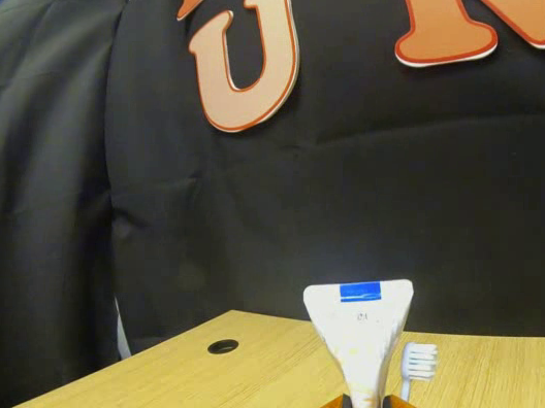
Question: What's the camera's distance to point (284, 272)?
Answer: 0.638 m.

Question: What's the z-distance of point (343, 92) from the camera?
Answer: 0.495 m.

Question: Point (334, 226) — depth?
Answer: 0.550 m.

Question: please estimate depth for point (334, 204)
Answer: 0.548 m.

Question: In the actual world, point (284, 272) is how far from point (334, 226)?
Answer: 0.165 m.

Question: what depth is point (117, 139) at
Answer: 0.843 m.

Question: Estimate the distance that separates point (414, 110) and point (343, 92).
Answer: 0.123 m.

